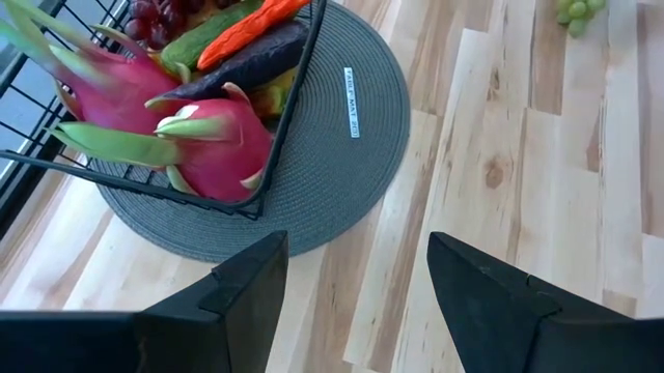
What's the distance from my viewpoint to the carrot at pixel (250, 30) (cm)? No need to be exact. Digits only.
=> 31
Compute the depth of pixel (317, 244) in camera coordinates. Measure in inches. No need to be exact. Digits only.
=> 13
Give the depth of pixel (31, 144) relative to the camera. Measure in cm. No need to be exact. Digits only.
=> 35
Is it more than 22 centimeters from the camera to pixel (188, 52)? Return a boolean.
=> True
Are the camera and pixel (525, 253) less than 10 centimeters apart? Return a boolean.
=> False
